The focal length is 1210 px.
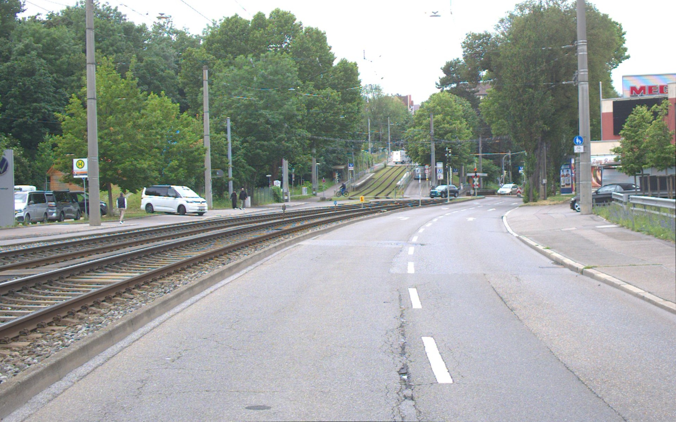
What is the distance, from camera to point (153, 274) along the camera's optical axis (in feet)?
68.8

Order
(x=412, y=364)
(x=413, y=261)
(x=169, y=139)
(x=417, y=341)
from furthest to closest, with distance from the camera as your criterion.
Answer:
(x=169, y=139) → (x=413, y=261) → (x=417, y=341) → (x=412, y=364)

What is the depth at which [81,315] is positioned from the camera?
1418 cm

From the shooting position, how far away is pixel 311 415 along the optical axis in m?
8.21

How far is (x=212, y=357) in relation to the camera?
10848 mm

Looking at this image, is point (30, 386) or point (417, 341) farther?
point (417, 341)

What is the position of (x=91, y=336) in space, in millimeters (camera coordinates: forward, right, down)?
(11434, -2314, 1222)

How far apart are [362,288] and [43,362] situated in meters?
8.68

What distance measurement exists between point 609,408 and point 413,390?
151 cm

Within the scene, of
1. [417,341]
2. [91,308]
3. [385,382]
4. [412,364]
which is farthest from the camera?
[91,308]

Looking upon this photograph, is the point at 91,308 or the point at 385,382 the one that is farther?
the point at 91,308

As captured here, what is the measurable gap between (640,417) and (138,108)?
6691cm

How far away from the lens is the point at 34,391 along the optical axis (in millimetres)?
8348

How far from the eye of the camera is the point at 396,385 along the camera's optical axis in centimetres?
953

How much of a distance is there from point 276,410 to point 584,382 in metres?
2.86

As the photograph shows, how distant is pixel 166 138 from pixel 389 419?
67209 mm

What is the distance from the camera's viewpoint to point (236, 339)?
12.1 metres

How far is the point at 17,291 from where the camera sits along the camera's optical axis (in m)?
16.9

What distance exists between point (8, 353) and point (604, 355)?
5.50m

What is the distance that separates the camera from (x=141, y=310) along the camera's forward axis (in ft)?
45.7

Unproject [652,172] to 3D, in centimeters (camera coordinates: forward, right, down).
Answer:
(5736, 1506, -164)

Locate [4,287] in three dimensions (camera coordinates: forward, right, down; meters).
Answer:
(18.04, -4.96, 1.20)

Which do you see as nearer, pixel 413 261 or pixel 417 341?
pixel 417 341
